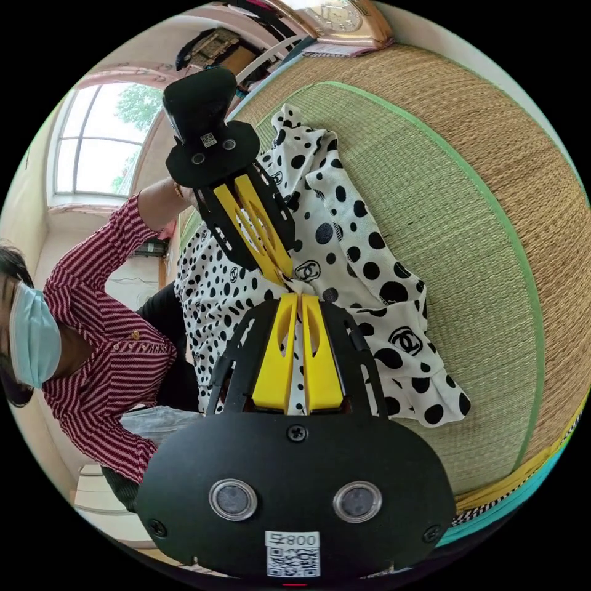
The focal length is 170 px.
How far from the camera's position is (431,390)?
114 millimetres

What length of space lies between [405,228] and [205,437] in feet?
0.711

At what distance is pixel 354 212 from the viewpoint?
0.175 meters

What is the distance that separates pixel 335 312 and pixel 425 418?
0.478 ft

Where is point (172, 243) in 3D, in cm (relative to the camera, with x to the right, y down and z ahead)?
(-214.5, -97.8, 243.7)

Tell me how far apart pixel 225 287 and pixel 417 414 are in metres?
0.394

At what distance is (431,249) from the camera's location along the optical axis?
0.136 metres

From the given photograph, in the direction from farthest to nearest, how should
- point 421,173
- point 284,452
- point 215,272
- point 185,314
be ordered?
point 185,314
point 215,272
point 421,173
point 284,452

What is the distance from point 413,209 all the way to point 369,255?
0.236ft

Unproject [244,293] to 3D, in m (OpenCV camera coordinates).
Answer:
(-0.096, -0.012, 0.307)

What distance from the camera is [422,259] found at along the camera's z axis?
0.144m

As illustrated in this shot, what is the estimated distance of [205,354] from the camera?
16.73 inches

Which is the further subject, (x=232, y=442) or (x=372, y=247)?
(x=372, y=247)

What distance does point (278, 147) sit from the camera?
226 mm

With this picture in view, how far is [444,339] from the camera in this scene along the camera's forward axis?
0.132 m

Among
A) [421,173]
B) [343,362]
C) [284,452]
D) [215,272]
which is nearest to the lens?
[284,452]

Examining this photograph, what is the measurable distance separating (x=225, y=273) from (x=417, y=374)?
0.385 metres

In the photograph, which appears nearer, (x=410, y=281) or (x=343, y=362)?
(x=343, y=362)

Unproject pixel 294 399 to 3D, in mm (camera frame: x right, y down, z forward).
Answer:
(-3, 143, 228)

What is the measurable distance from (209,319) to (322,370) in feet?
1.360

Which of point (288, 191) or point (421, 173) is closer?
point (421, 173)

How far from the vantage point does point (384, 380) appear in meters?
0.153

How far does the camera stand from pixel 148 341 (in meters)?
0.459
